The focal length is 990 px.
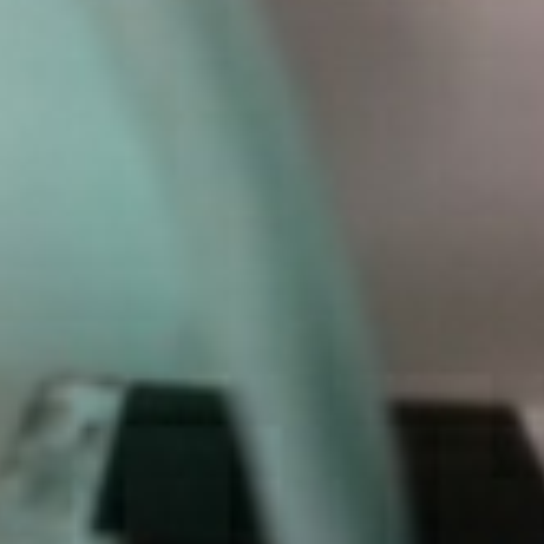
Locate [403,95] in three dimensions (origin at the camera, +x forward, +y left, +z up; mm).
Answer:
(147, -19, 26)

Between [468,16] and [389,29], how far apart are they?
0.036 feet

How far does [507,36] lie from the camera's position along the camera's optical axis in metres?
0.143

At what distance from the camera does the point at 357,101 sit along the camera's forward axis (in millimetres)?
148

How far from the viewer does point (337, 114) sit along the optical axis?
14.9cm

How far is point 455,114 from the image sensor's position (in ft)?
0.482

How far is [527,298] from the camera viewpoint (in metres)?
0.153

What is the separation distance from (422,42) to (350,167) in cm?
2.1

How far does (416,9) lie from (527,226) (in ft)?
0.117

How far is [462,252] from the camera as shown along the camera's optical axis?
152mm

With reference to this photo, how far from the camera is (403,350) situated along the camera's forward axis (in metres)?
0.157

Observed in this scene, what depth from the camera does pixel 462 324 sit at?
0.155 m

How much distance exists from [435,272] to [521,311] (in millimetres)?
15

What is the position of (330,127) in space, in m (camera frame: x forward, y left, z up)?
(0.150, -0.009, 0.022)

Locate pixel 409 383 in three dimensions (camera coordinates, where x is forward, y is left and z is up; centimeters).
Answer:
(15.8, -2.2, -1.8)

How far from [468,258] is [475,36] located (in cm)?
3.3

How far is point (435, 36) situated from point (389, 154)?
0.018m

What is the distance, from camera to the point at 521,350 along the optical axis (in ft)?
0.507
